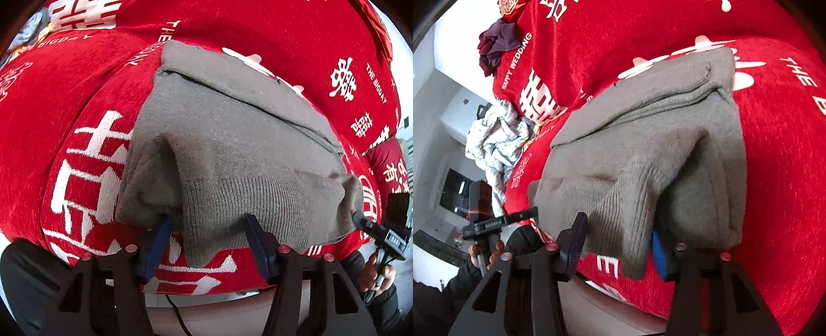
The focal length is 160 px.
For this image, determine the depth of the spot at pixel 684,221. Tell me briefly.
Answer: Around 10.9 cm.
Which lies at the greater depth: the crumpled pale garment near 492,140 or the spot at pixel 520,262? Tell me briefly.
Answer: The crumpled pale garment near 492,140 is more distant.
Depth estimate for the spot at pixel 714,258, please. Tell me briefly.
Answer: I'd estimate 6.3 cm.
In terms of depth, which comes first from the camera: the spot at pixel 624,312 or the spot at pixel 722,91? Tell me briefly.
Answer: The spot at pixel 722,91 is closer to the camera.
